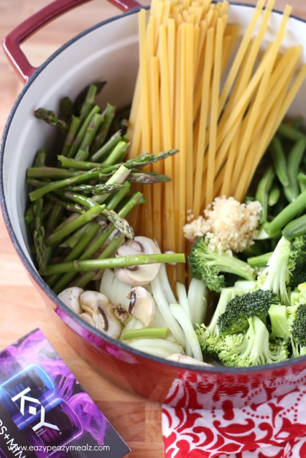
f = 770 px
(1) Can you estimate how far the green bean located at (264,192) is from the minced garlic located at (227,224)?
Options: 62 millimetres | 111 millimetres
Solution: 62 millimetres
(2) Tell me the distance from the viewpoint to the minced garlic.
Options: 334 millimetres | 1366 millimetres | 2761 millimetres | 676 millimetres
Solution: 676 millimetres
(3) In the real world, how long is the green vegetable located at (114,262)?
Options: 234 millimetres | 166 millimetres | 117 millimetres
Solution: 117 millimetres
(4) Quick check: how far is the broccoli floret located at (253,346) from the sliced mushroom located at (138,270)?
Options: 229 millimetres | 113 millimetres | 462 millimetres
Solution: 113 millimetres
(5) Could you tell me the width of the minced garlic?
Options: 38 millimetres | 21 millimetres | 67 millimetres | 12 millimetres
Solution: 67 millimetres
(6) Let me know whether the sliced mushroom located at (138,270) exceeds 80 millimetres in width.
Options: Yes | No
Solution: No
